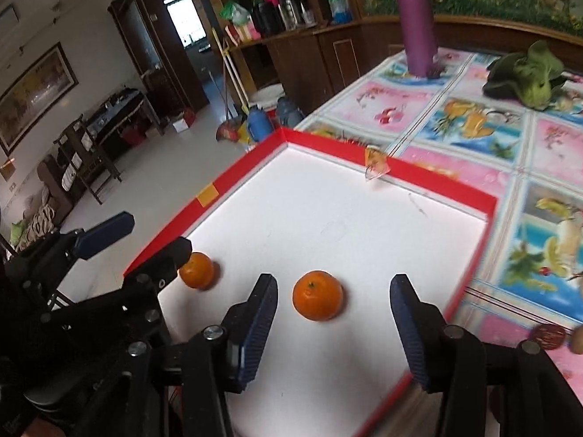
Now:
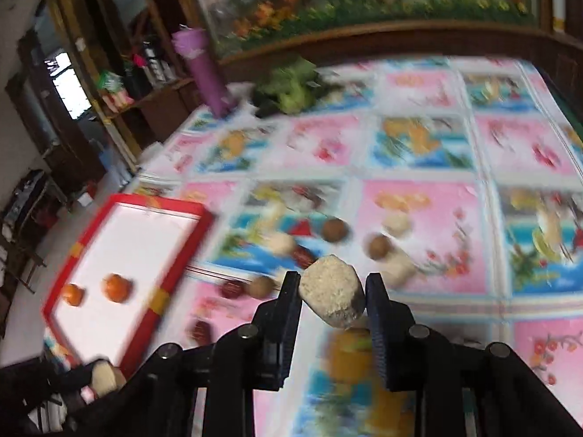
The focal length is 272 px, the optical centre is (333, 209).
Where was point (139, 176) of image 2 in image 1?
[315, 115]
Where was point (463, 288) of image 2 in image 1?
out of view
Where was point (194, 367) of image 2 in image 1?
on the gripper
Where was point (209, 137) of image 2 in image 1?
[420, 96]
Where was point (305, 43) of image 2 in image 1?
[470, 24]
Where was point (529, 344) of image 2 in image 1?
out of view
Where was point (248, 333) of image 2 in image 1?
on the gripper
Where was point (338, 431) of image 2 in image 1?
out of view
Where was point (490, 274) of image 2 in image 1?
out of view
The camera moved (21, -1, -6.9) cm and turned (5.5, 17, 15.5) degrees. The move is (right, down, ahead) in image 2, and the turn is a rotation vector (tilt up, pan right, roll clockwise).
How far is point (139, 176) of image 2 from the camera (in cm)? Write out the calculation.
Same point in image 1: (315, 115)
Lens distortion: too large to triangulate
Estimated depth: about 42.4 cm
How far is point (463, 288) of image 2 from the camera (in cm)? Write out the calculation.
Same point in image 1: out of view, so can't triangulate
Estimated depth: about 18.5 cm
